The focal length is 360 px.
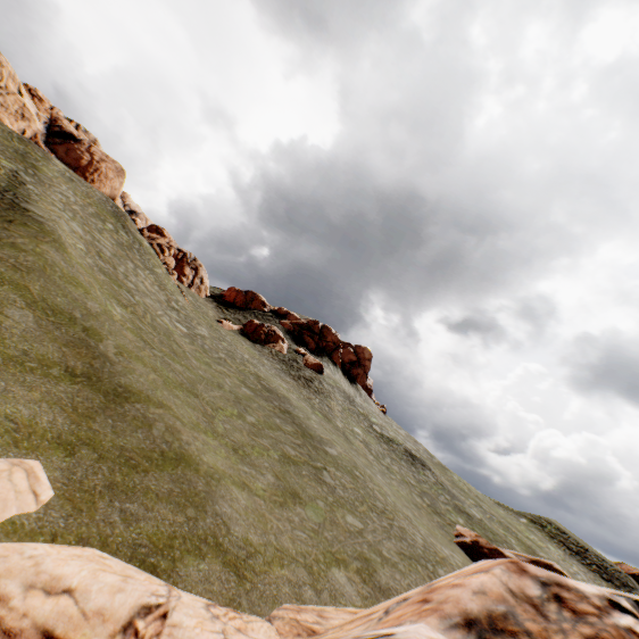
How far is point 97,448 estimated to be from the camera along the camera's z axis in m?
10.4

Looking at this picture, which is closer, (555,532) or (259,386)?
(259,386)

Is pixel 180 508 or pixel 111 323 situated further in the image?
pixel 111 323

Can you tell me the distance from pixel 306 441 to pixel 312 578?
1167cm

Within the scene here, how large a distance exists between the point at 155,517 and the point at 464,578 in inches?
291

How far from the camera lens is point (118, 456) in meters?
10.7

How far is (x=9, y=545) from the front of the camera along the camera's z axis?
6.75 metres

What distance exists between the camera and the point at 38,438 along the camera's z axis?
30.8ft

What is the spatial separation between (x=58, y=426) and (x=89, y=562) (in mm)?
4446

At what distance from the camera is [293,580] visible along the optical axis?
11.0 metres

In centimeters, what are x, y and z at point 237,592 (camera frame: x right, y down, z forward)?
(-198, 659, 913)

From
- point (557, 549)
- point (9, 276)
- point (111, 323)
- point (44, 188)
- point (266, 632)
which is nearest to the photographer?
point (266, 632)

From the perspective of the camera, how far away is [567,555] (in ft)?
166

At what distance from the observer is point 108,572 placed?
7126mm

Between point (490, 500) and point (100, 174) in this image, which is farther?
point (490, 500)

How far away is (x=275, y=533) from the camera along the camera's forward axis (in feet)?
41.2

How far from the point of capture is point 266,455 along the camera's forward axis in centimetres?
1827

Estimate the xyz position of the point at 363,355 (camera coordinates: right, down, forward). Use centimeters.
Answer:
(800, 641, 6623)

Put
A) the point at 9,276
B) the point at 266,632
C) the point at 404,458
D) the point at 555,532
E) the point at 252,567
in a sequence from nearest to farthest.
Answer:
the point at 266,632 → the point at 252,567 → the point at 9,276 → the point at 404,458 → the point at 555,532

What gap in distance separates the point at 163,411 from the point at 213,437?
283 cm

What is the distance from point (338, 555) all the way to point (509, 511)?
2355 inches

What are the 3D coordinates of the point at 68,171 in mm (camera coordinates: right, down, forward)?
(-27700, -16456, 40015)

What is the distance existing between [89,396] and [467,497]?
149 ft
